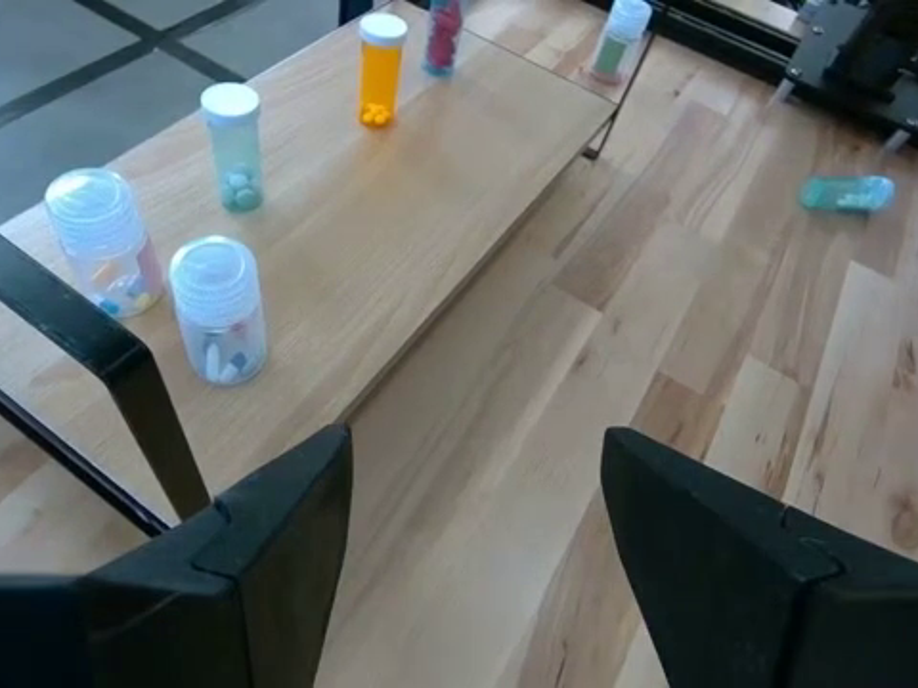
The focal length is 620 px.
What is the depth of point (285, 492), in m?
0.077
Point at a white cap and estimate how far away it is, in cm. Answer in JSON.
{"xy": [230, 98], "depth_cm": 28.4}
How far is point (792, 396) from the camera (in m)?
0.370
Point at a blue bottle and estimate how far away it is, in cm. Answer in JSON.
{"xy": [846, 193], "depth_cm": 47.5}
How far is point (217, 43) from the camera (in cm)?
200.9
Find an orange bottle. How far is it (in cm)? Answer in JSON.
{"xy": [383, 29], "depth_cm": 34.5}
